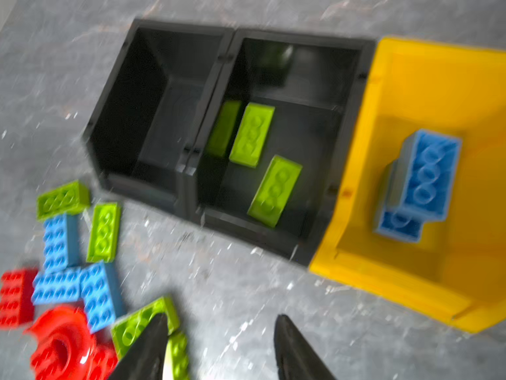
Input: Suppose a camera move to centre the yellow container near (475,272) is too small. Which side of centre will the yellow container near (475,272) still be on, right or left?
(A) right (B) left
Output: (A) right
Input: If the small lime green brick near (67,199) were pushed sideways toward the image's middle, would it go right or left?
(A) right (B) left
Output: (A) right
